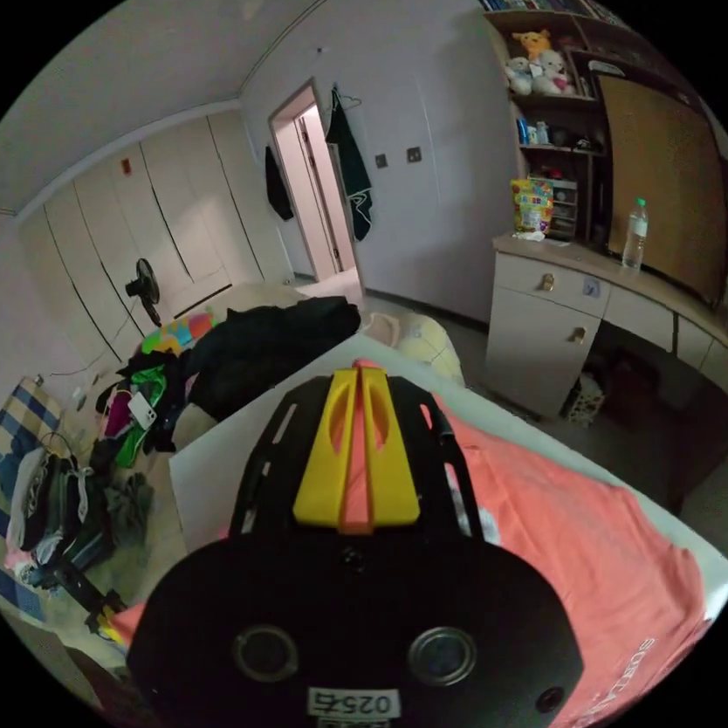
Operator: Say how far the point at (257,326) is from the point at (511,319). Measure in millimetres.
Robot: Just about 1025mm.
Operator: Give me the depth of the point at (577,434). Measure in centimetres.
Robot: 93.3cm, roughly.
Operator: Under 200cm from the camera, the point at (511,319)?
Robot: Yes.
